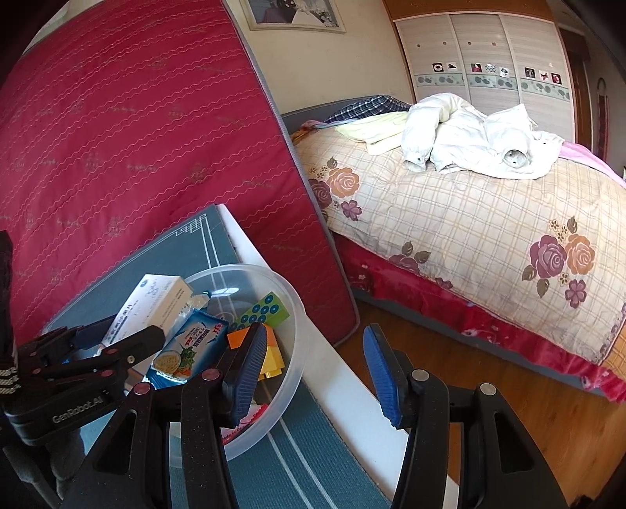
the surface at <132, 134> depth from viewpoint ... 49.7cm
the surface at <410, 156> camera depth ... 72.9cm
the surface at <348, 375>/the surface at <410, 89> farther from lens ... the surface at <410, 89>
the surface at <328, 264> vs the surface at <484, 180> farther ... the surface at <328, 264>
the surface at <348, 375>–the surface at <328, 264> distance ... 71.3cm
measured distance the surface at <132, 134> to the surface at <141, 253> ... 39.2cm
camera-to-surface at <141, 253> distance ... 48.7cm
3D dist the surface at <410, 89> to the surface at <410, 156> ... 275.4cm
